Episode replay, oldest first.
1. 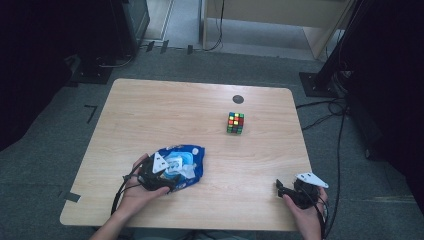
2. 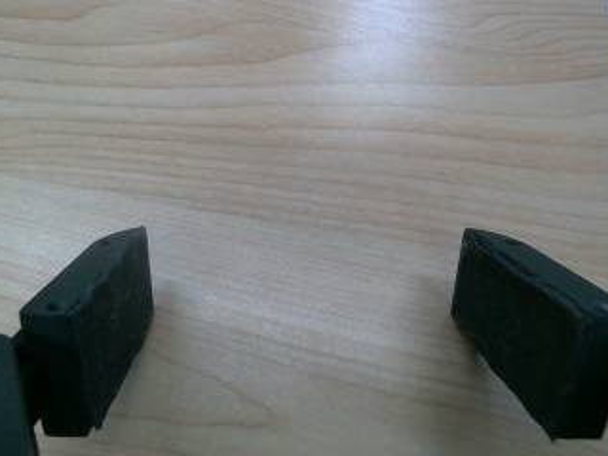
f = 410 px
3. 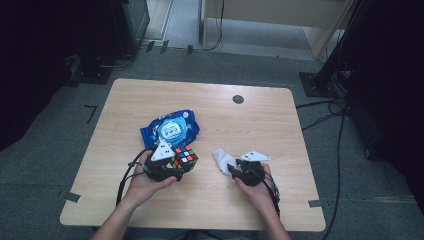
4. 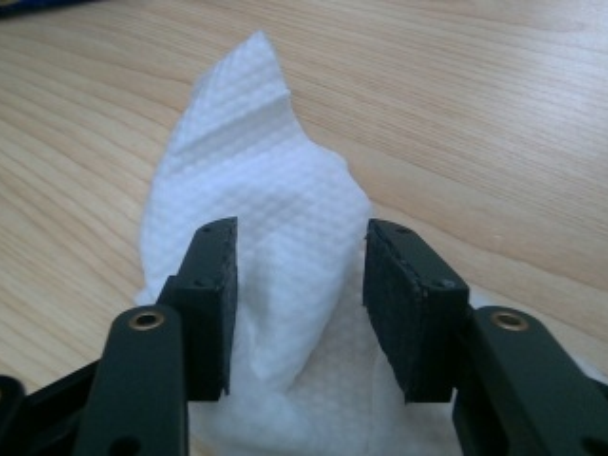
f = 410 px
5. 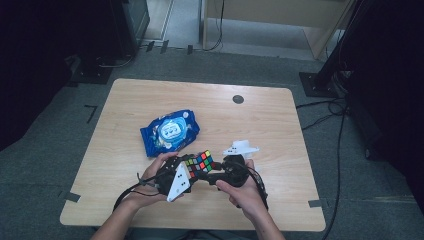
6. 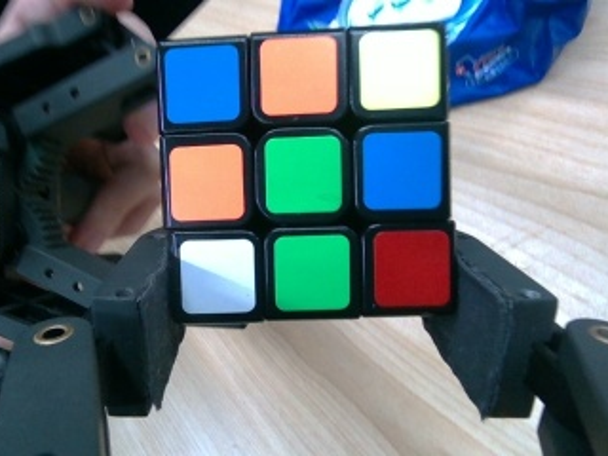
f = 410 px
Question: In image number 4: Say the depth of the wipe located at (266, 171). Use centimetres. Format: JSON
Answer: {"result_cm": 11.7}

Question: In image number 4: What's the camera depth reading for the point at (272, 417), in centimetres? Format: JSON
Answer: {"result_cm": 8.3}

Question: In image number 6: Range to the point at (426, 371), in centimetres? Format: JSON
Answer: {"result_cm": 17.8}

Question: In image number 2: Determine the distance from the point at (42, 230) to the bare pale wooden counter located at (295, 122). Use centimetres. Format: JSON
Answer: {"result_cm": 8.2}

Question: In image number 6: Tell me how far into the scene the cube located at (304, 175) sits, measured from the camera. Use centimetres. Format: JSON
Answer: {"result_cm": 8.0}

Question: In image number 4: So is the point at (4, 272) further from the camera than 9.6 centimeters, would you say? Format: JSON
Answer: {"result": true}

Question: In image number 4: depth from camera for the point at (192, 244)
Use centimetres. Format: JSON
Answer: {"result_cm": 8.4}

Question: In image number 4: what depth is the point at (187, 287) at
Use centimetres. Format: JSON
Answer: {"result_cm": 6.8}

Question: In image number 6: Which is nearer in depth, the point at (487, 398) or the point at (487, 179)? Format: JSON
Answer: {"result": "point at (487, 398)"}

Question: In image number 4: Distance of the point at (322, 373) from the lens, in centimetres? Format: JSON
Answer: {"result_cm": 9.0}

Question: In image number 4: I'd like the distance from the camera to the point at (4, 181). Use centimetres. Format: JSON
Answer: {"result_cm": 13.9}

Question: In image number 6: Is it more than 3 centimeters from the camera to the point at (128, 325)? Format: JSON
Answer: {"result": true}

